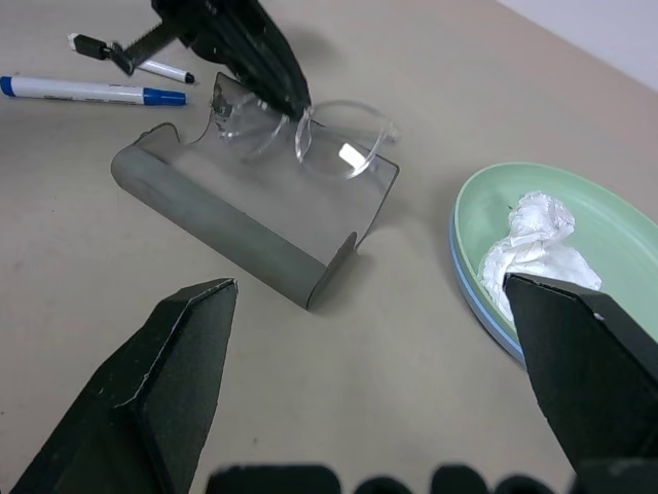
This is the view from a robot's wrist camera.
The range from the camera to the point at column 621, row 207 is 31.2 cm.
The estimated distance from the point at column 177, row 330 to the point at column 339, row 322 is 16.7 cm.
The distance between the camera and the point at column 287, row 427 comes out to 19.4 cm.
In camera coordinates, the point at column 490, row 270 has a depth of 25.8 cm.
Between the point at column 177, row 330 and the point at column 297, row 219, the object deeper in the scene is the point at column 297, row 219.
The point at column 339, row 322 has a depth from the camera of 23.2 cm.
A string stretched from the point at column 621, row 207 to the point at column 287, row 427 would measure 30.0 cm.
